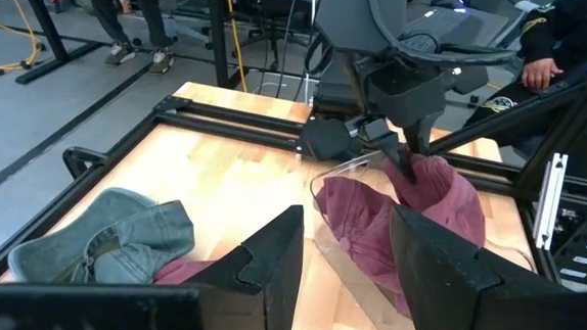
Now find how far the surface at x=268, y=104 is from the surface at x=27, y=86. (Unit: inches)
105.0

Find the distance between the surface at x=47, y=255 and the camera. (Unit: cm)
44.6

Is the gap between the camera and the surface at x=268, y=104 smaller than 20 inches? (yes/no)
No

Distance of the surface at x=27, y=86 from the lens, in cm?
256.1

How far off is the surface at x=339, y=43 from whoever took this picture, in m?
0.251

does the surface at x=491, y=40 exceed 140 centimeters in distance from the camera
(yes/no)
No

